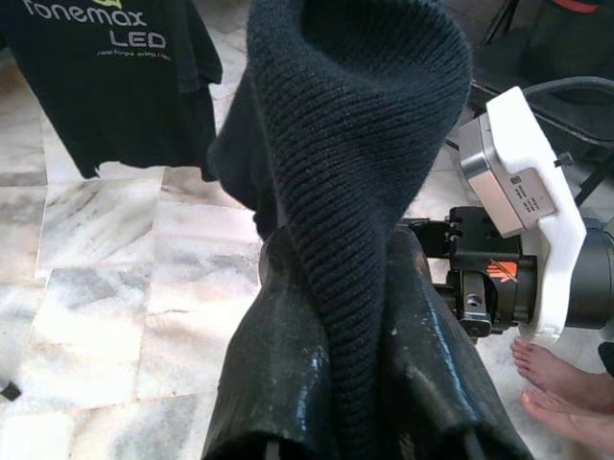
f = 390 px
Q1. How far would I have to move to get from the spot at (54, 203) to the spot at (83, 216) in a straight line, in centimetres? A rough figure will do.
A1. 11 cm or so.

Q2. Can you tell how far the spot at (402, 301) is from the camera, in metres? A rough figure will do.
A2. Its depth is about 0.06 m.

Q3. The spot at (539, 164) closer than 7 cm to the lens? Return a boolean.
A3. False

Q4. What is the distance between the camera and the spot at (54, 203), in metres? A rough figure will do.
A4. 1.09 m or so.

